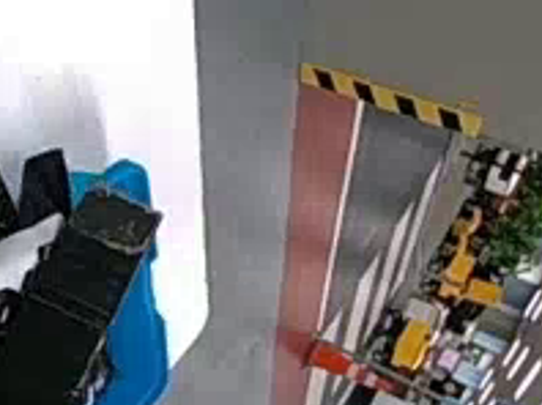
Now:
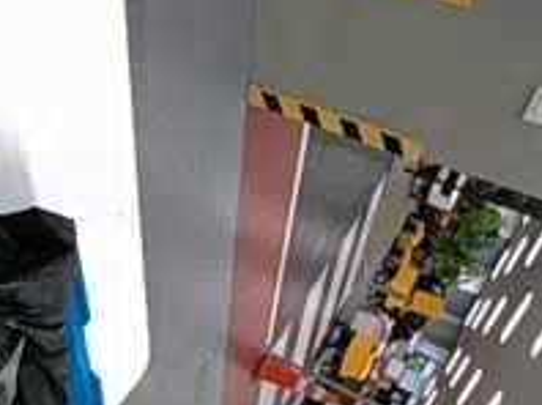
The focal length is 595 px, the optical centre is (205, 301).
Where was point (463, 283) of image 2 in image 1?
[523, 272]
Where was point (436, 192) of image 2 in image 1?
[495, 177]
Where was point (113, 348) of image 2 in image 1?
[176, 297]
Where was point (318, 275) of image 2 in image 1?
[370, 261]
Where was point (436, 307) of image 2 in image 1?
[493, 296]
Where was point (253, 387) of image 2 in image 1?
[303, 372]
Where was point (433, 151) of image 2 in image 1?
[495, 127]
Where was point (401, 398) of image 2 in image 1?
[455, 390]
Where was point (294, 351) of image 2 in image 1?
[345, 338]
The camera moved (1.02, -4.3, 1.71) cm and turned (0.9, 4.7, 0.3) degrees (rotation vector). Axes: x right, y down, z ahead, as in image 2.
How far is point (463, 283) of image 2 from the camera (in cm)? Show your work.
In image 1: (523, 272)
Lens distortion: small
With the camera's turn undone = (523, 272) rotated by (-0.9, -4.7, -0.3) degrees = (462, 281)
Disparity in y = 281 - 283 = -2 px, too small to triangulate
Depth by eye: about 1003.1 cm
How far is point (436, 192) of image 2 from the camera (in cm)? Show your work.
In image 1: (495, 177)
Lens distortion: small
With the camera's turn undone = (495, 177) rotated by (-0.9, -4.7, -0.3) degrees = (435, 190)
Disparity in y = 190 - 192 = -2 px, too small to triangulate
Depth by eye: about 914.4 cm
